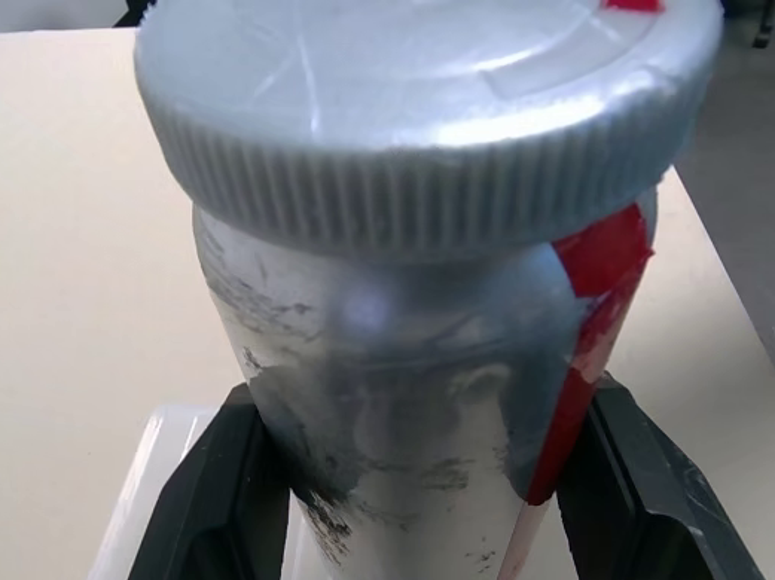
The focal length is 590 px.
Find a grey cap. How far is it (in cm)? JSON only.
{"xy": [375, 127], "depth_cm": 5.4}
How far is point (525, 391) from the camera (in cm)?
7.7
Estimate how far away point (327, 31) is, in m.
0.062
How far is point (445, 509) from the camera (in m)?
0.098
